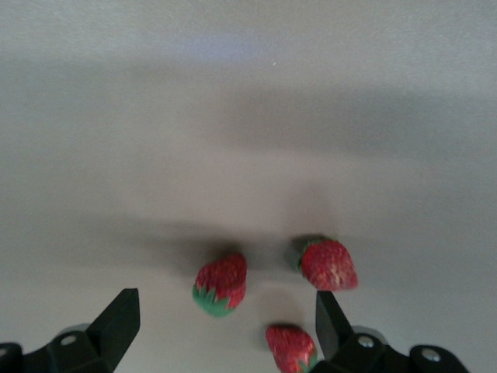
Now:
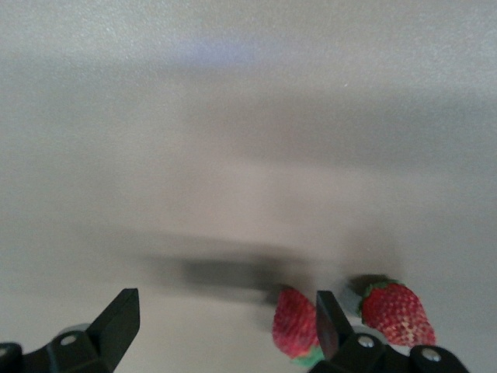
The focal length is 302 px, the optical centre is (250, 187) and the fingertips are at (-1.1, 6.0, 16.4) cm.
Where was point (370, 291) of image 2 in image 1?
[307, 246]
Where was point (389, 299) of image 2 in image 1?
[321, 252]
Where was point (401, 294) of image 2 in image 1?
[331, 247]
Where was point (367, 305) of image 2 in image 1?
[304, 259]
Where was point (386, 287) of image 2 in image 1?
[320, 242]
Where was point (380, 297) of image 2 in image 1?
[315, 250]
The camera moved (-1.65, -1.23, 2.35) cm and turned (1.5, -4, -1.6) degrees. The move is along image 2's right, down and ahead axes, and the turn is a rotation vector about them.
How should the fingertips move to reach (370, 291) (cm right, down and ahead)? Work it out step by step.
In image 1: (307, 246)
Lens distortion: small
Without the rotation = (307, 246) rotated by (-1.5, 4, 1.6) degrees = (328, 257)
Disparity in x = 328 - 370 = -42 px
Pixels from centre = 328 - 250 = 78 px
Depth = (focal length · move right - pixels from centre · move ahead) / disparity = (302 · (-1.65) - 78 · 2.35) / (-42) = (-498.3 - 183.3) / (-42) = -681.6 / (-42) = 16.2 cm
Right of the camera = (x - centre x) · depth / focal length = (370 - 250) · 16.2 / 302 = 6.4 cm
Down from the camera = (y - centre y) · depth / focal length = (291 - 187) · 16.2 / 302 = 5.6 cm
From the fingertips = (right, down, depth) - fingertips = (6.4, 5.6, 16.2) - (-1.1, 6.0, 16.4) = (7.5, -0.4, -0.2) cm
If I closed now, would that point be between the fingertips? no
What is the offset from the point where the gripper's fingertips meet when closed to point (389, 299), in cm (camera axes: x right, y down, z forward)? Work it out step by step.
In image 1: (321, 252)
Lens distortion: small
Without the rotation = (321, 252) rotated by (-1.5, 4, 1.6) degrees = (342, 264)
Disparity in x = 342 - 389 = -47 px
Pixels from centre = 342 - 250 = 92 px
Depth = (focal length · move right - pixels from centre · move ahead) / disparity = (302 · (-1.65) - 92 · 2.35) / (-47) = (-498.3 - 216.2) / (-47) = -714.5 / (-47) = 15.2 cm
Right of the camera = (x - centre x) · depth / focal length = (389 - 250) · 15.2 / 302 = 7.0 cm
Down from the camera = (y - centre y) · depth / focal length = (299 - 187) · 15.2 / 302 = 5.6 cm
From the fingertips = (right, down, depth) - fingertips = (7.0, 5.6, 15.2) - (-1.1, 6.0, 16.4) = (8.1, -0.4, -1.2) cm
If I closed now, would that point be between the fingertips? no
